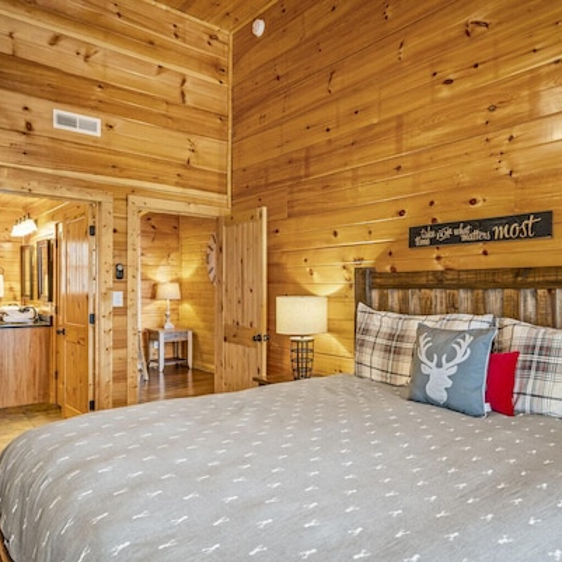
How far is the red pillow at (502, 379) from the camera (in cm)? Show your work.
Opposite edges: (505, 352), (500, 414)
Actual size ≈ 26.5 cm
Apparent size = √((505 − 500)² + (414 − 352)²) = 62 px
Focal length ≈ 500 px
Distance = focal length × actual size / apparent size = 500 × 26.5 / 62 = 213.7 cm
